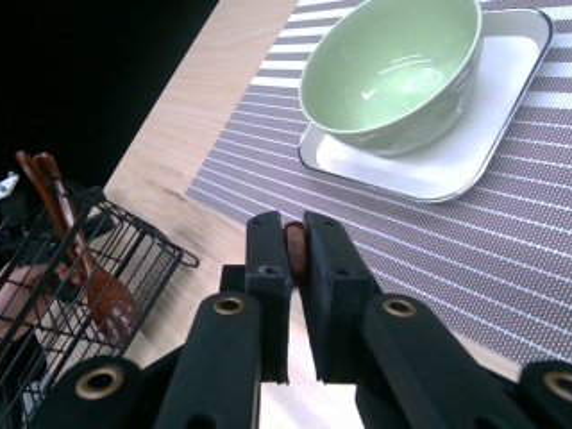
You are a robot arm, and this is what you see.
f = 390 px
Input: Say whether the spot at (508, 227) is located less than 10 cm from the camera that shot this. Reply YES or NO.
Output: NO
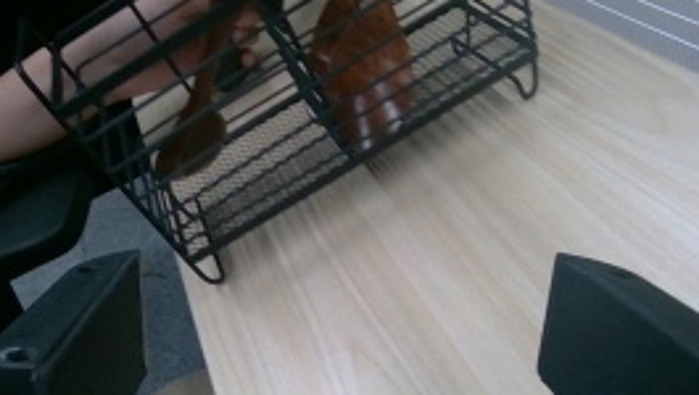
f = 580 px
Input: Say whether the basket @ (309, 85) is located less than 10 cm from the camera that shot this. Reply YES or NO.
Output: NO
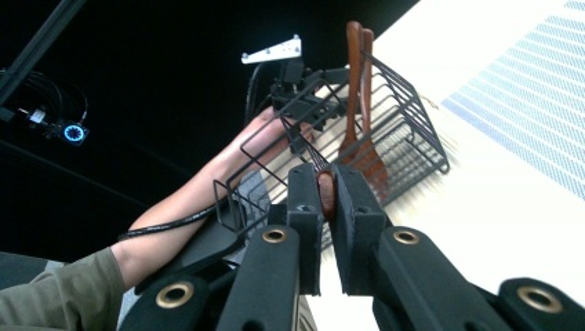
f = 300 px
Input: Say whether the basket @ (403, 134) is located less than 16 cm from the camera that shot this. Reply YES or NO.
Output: NO
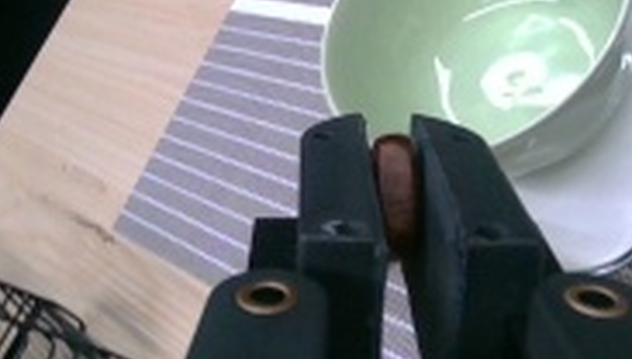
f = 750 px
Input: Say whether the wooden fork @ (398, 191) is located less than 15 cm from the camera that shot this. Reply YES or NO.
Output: YES
